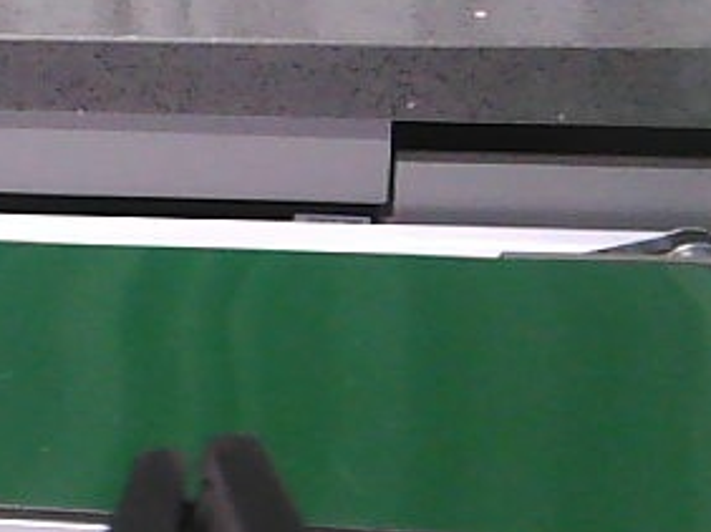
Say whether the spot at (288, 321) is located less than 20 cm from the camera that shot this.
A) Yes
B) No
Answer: B) No
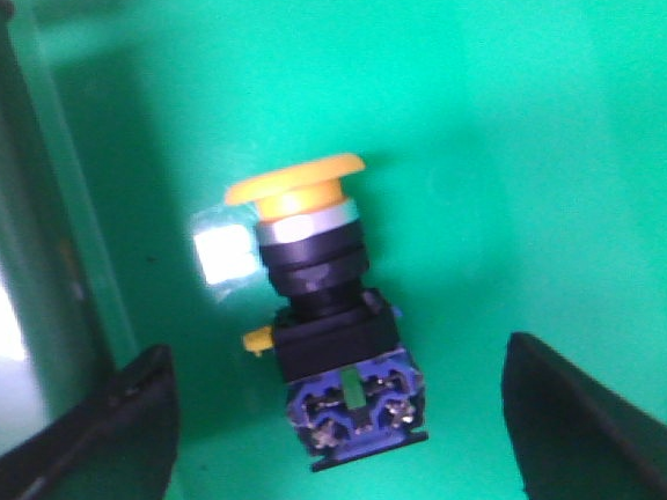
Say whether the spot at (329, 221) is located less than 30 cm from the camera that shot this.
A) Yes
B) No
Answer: A) Yes
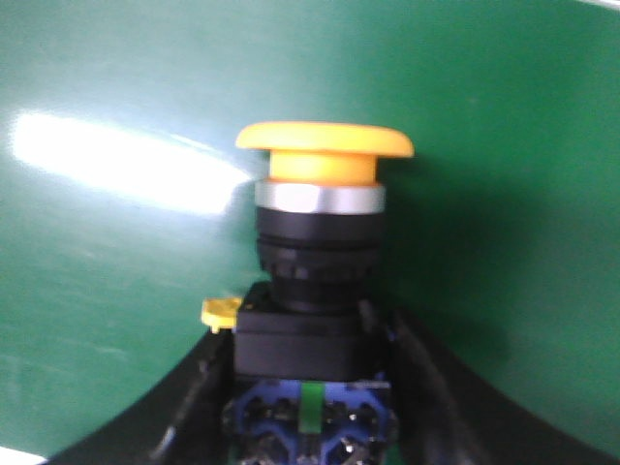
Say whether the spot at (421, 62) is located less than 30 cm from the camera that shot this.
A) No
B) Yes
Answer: B) Yes
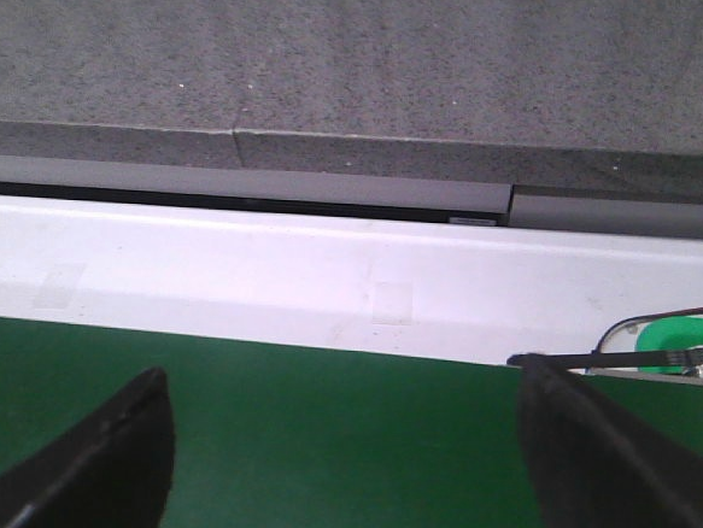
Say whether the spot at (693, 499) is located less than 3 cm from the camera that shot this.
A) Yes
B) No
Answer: B) No
